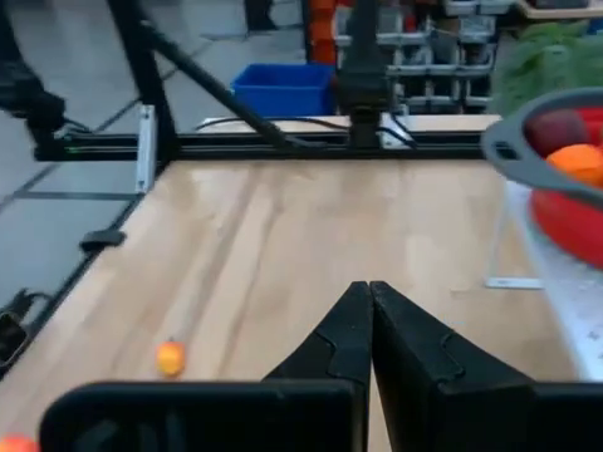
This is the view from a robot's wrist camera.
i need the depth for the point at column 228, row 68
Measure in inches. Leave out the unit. 146.9
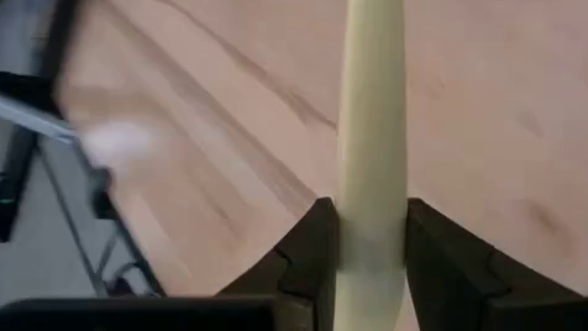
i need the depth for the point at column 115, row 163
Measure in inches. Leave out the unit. 18.7
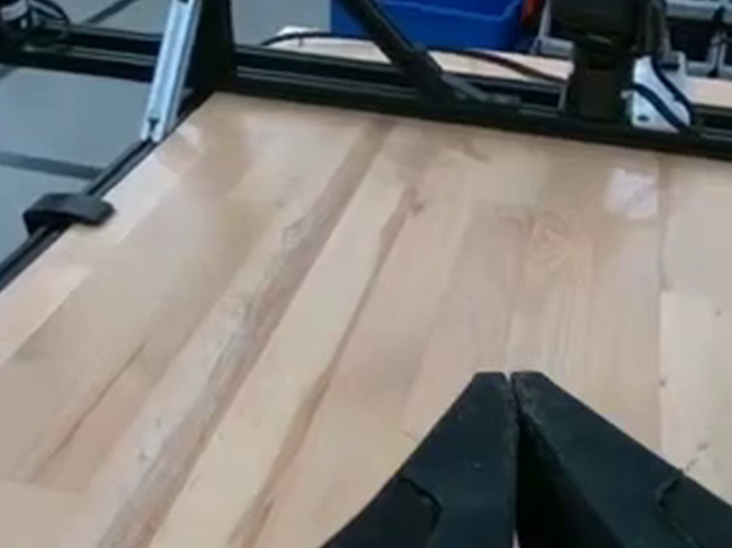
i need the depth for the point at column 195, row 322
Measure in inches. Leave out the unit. 20.6
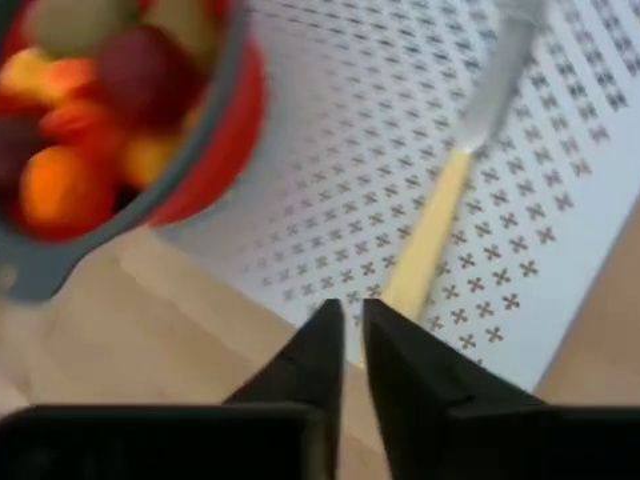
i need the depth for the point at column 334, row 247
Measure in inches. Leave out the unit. 8.6
